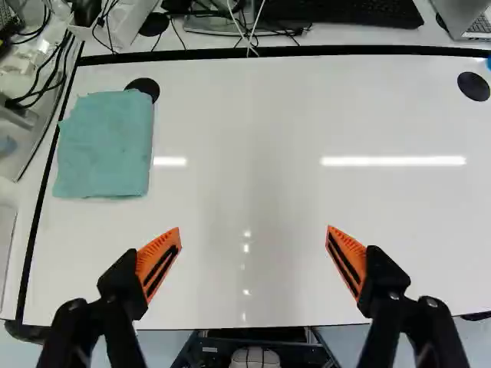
Q1. the folded green towel, width
Use cm. Roughly is fine.
A1. 21

Q2. Checking: how far is the folded green towel from my camera right now? Use cm. Roughly is fine.
A2. 39

